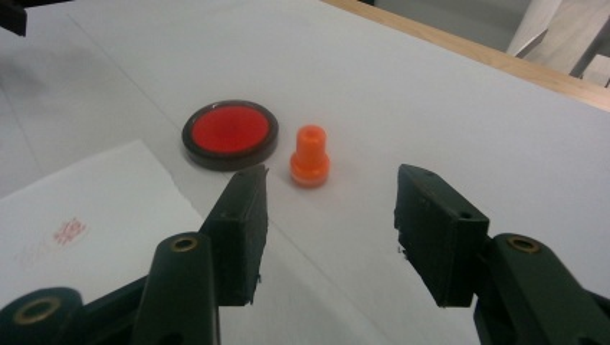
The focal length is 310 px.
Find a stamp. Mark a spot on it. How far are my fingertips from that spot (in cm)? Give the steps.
Where the fingertips would meet: at (329, 190), depth: about 11.2 cm
Stamp: at (310, 155), depth: about 19.2 cm
Forward = object depth - fingertip depth = 19.2 - 11.2 = 8.0 cm
Right of the fingertips: about -0.5 cm
Down from the fingertips: about -1.6 cm
Total distance = sqrt(forward^2 + right^2 + down^2) = sqrt(8.0^2 + (-0.5)^2 + (-1.6)^2) = 8.2 cm
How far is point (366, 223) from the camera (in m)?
0.187
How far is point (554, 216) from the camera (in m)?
0.194
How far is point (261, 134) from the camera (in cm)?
22.4
